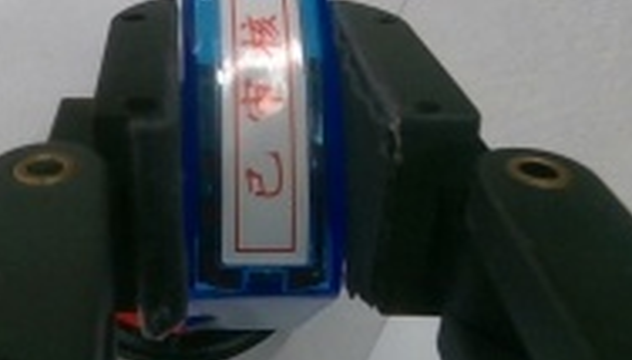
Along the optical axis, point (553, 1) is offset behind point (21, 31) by 0.052 meters.
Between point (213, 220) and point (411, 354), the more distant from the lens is point (411, 354).
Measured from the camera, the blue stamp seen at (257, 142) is 0.102 meters away.
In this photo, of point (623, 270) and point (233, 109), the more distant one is point (233, 109).
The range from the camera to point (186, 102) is 0.101 meters.
